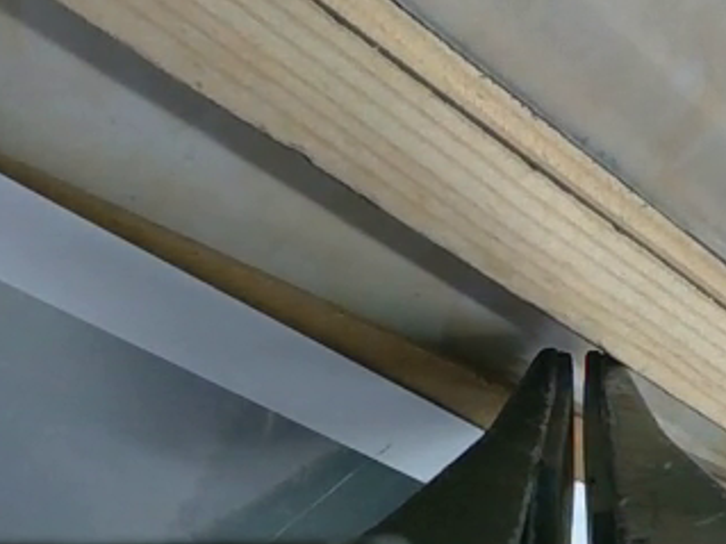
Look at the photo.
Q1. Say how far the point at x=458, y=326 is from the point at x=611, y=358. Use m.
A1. 0.023

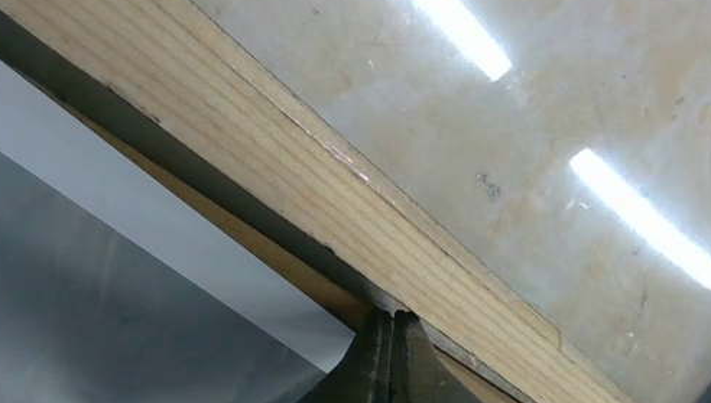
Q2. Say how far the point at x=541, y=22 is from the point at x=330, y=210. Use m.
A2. 0.069

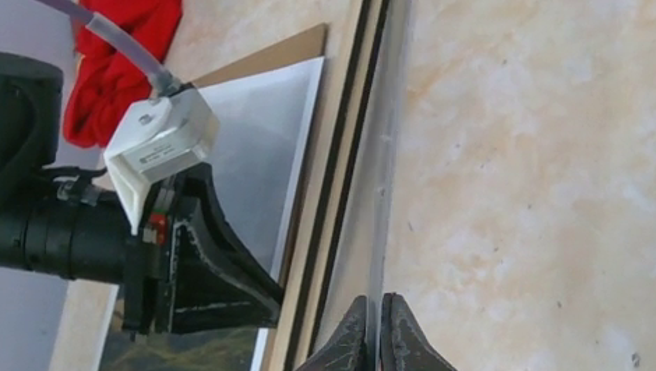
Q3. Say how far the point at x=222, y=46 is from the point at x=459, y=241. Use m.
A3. 0.389

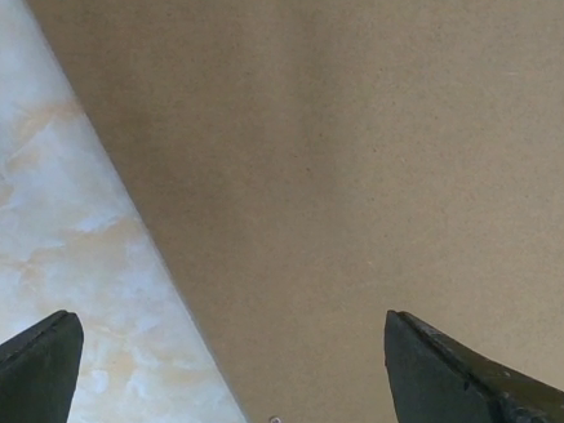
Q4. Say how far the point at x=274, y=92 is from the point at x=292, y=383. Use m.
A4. 0.128

